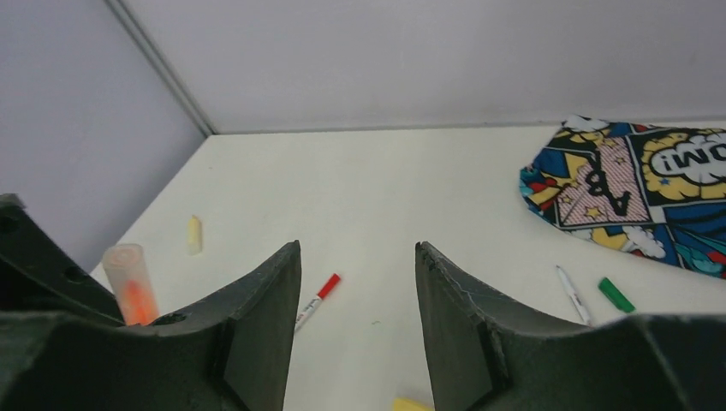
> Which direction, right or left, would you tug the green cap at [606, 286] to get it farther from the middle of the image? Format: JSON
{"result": "right"}
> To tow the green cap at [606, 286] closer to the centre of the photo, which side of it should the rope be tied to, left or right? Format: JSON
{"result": "left"}
